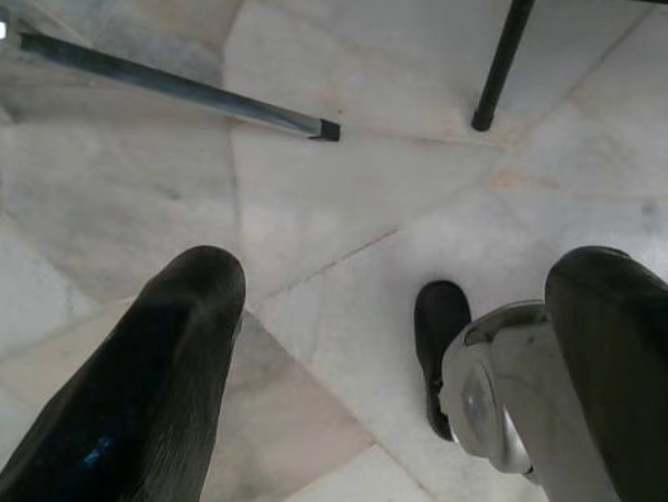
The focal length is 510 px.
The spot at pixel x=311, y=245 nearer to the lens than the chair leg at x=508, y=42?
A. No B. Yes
A
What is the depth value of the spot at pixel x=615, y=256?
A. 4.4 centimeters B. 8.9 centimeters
B
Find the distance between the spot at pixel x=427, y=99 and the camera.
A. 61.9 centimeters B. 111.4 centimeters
A
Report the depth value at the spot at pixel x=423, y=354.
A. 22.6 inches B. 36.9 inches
A
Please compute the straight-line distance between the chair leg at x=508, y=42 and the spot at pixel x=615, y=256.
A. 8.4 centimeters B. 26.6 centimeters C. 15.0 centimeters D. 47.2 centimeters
D
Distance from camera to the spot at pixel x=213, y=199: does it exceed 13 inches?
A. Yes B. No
A
